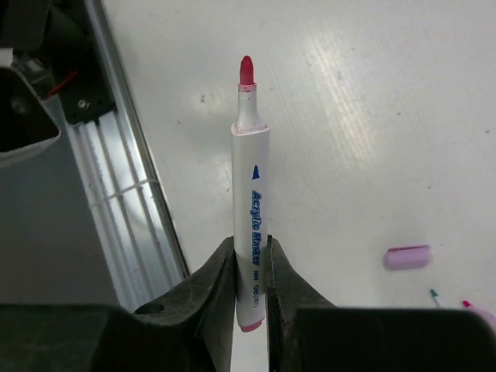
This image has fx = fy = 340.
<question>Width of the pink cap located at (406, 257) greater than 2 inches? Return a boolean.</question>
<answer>false</answer>
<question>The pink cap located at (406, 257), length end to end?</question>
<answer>1.7 inches</answer>
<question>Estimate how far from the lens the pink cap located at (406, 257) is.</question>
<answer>13.2 inches</answer>
